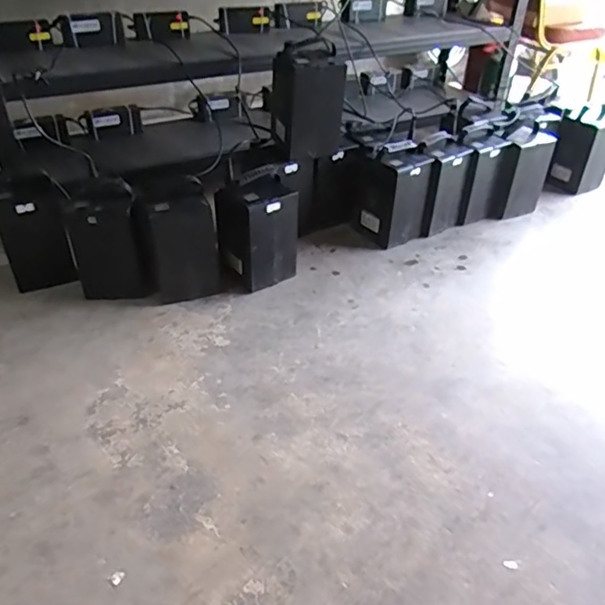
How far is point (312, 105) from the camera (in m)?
1.522
